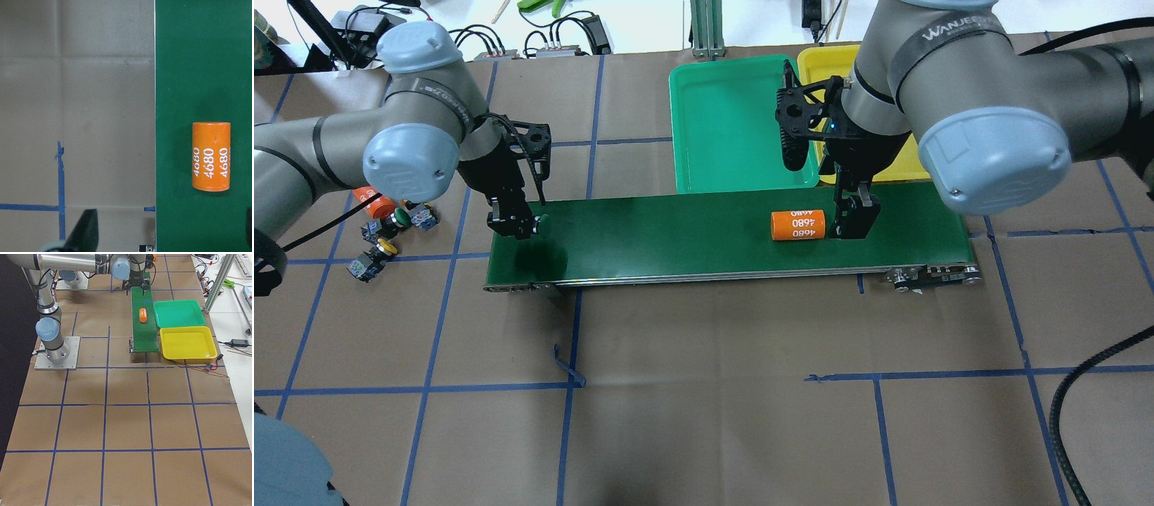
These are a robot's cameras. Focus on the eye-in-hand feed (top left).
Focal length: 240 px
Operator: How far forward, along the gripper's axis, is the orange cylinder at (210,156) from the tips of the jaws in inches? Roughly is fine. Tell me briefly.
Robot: Around 5 inches to go.
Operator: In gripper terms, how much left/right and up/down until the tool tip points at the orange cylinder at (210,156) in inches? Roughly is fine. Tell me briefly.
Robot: 2 inches to the right and 0 inches up.
